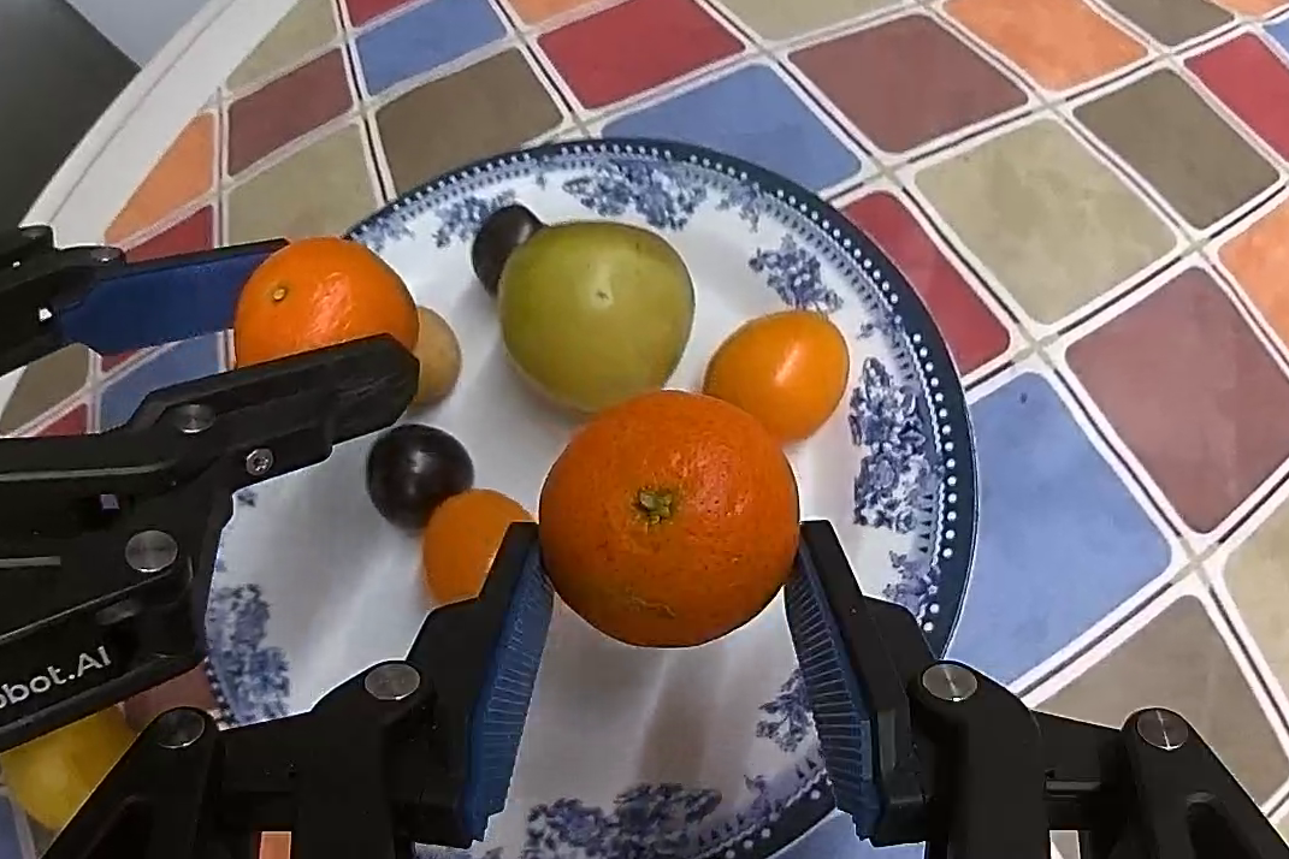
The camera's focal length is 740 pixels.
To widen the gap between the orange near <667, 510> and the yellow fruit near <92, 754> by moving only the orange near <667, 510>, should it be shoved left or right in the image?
right

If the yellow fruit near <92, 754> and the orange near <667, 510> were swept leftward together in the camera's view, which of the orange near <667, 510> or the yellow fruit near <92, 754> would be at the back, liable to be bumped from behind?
the orange

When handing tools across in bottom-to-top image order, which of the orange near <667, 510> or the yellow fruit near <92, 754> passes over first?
the yellow fruit

